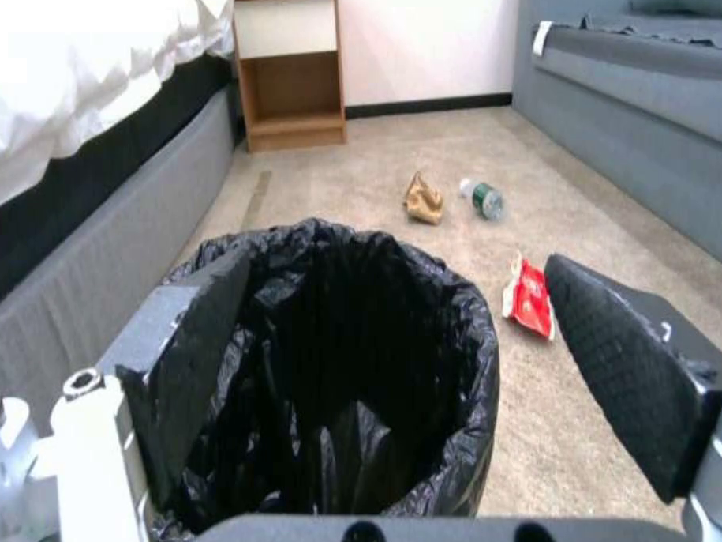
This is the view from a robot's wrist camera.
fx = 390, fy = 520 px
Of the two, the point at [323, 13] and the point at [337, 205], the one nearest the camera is the point at [337, 205].
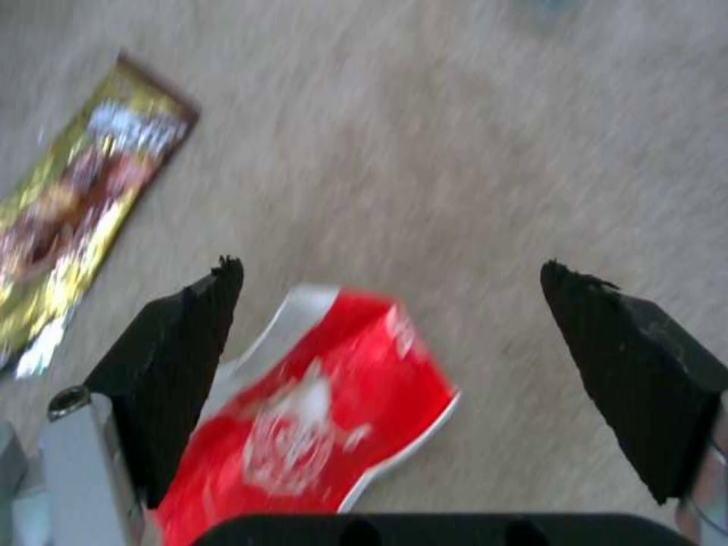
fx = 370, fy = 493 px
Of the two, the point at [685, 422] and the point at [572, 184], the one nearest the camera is the point at [685, 422].
